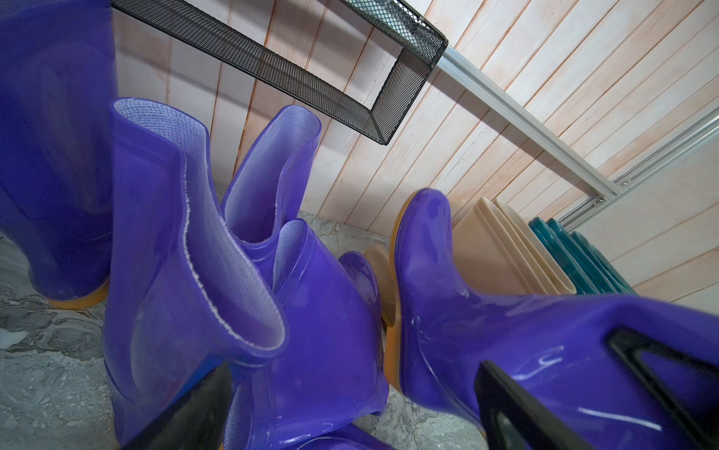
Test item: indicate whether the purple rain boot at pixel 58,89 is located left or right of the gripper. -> left
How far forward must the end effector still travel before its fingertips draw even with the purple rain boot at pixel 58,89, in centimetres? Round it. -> 13
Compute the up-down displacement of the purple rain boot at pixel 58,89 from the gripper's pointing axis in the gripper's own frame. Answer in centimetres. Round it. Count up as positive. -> 9
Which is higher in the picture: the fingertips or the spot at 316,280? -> the spot at 316,280
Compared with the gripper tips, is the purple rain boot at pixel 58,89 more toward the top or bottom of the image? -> top
